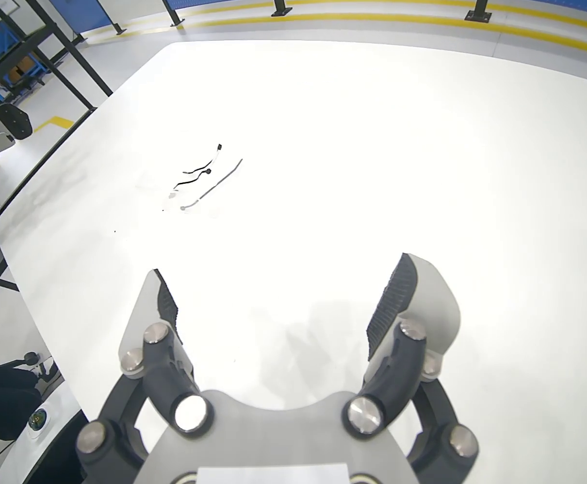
Operator: Which is the more distant of pixel (127, 17) and pixel (355, 307)? Tell me briefly.
Robot: I'd go with pixel (127, 17).
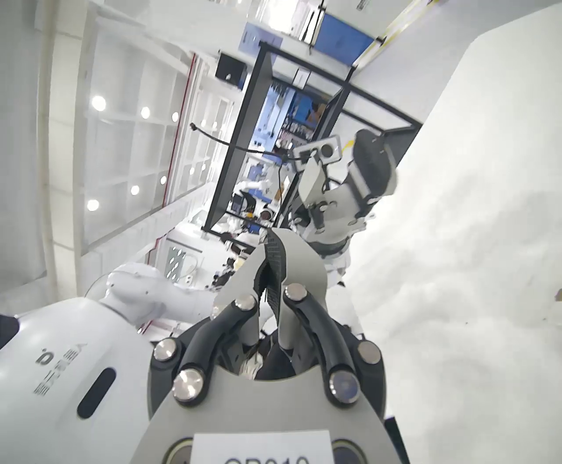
Operator: Which is the more distant of pixel (90, 48) and pixel (138, 157)? Tell me briefly.
Robot: I'd go with pixel (138, 157).
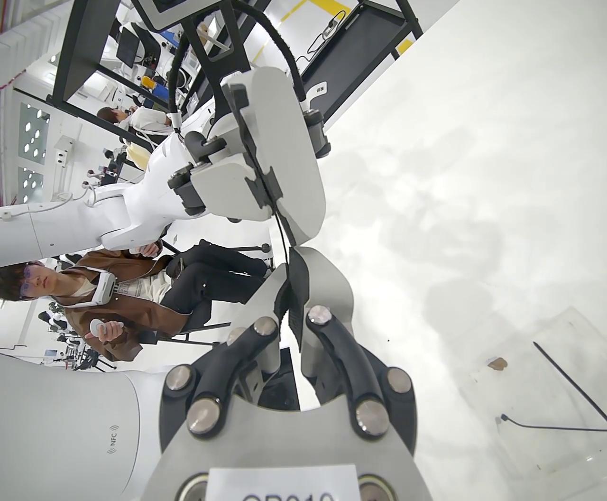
Operator: Which is the more distant of pixel (516, 160) and pixel (309, 174)? Tell me briefly.
Robot: I'd go with pixel (516, 160).
